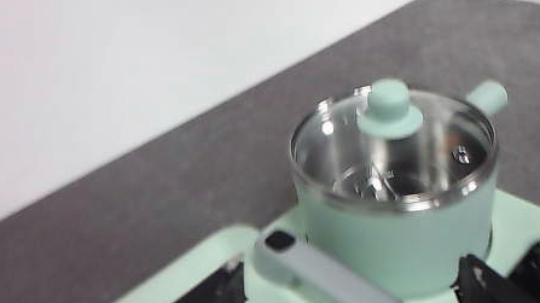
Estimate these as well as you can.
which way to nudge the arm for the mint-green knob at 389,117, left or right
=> Right
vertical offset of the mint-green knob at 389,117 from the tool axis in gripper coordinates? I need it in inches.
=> Down 1.9 in
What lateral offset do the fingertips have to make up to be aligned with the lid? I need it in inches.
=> Right 0.5 in
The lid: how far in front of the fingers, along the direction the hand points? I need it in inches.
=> Approximately 13.4 in
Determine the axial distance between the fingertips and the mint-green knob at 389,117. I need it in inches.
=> Approximately 10.6 in
